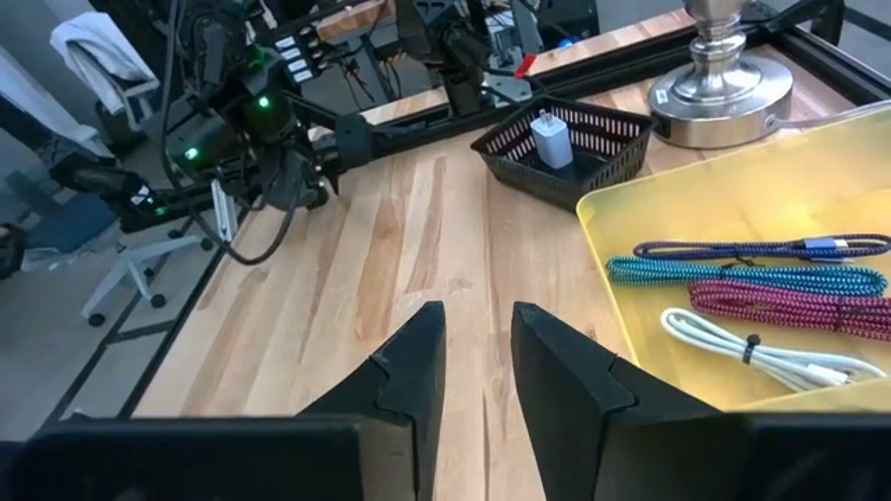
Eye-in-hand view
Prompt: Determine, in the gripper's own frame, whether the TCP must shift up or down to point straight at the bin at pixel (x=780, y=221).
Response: down

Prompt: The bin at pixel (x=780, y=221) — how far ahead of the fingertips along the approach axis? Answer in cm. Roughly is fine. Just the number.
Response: 24

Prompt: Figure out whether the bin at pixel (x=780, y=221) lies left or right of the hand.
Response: right

